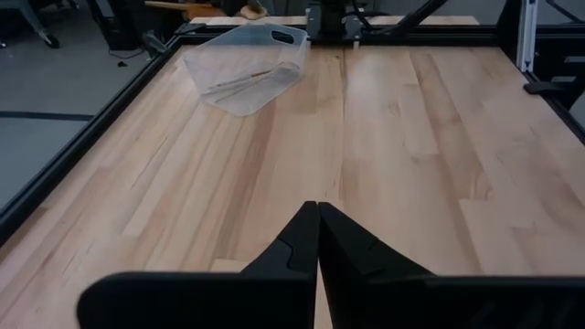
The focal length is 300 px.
1. I want to know how far the surface at (x=147, y=26) is from the camera. Use meters. Reply in plain English.
Somewhere near 2.633 m.
2. From where this photo was taken, how far away is the surface at (x=282, y=163)? Use meters. Reply in plain English.
0.404 m from the camera.
3. Could you estimate how far the surface at (x=516, y=43) is from the camera? Use meters. Reply in plain English.
Close to 0.585 m.
